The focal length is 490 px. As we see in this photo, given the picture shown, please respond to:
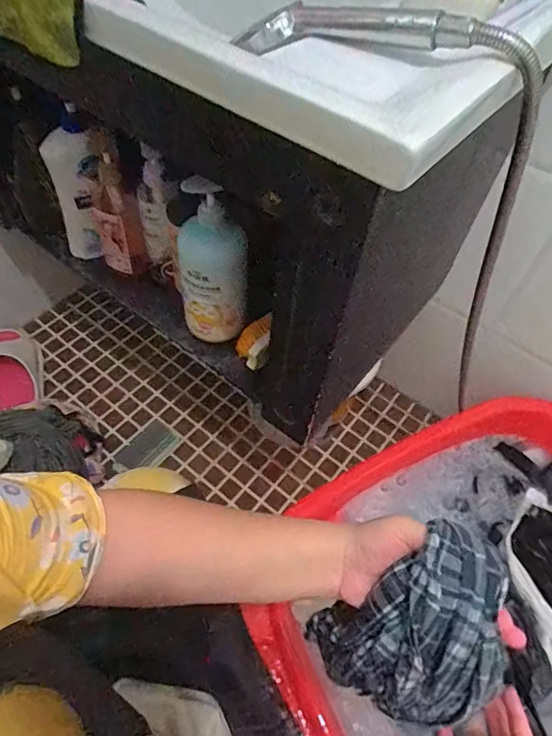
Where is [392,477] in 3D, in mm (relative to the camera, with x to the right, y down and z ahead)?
(204, 191, 852)

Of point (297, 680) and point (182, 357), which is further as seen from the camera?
point (182, 357)

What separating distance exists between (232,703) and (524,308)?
75.4 cm

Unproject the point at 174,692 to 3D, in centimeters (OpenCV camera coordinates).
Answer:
(-10.1, 32.2, 48.2)

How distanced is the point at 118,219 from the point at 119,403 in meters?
0.485

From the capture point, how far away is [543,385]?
93.7cm

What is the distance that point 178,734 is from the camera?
46.4 centimetres

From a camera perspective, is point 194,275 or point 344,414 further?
point 344,414

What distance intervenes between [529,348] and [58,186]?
2.836 feet

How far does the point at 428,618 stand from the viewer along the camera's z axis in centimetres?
34.7

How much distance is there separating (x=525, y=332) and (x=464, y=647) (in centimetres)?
68.9

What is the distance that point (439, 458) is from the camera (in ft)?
2.887

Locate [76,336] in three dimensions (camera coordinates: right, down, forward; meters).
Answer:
(-0.490, -0.078, 1.199)

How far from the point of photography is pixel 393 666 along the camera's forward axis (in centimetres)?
37.1

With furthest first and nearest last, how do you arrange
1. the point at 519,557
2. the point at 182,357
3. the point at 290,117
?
the point at 182,357, the point at 519,557, the point at 290,117

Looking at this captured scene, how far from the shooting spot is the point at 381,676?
0.392m

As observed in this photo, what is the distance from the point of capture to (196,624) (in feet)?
1.774

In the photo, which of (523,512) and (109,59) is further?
(523,512)

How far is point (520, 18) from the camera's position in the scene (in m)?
0.477

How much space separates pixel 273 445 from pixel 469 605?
0.738 metres

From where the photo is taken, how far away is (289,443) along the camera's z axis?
1073 mm

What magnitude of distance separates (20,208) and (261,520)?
72.9 centimetres

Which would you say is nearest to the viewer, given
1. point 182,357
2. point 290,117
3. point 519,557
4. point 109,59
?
point 290,117
